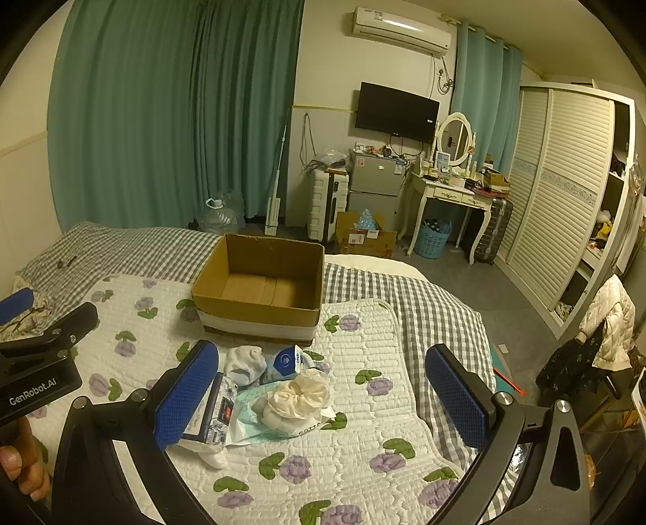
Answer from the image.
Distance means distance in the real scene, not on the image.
The estimated distance from point (277, 139) to point (278, 367) is 2.14 meters.
The camera depth at point (277, 139) is 2.01 meters.
Point (300, 165) lies at a distance from point (466, 106) of about 1.73 meters.
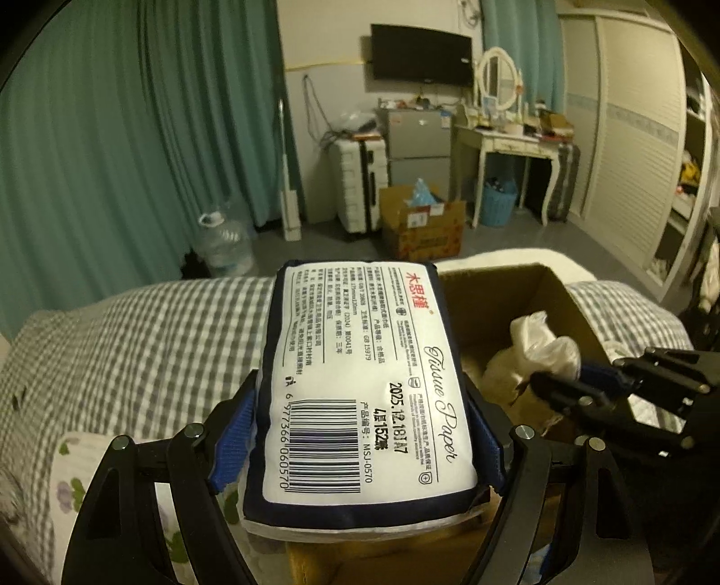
The estimated distance from point (231, 350) to point (499, 172) is 2.27 meters.
The camera depth at point (365, 118) is 1.32 meters.
Point (353, 500) lies at a distance from point (379, 477) of about 0.01 meters.
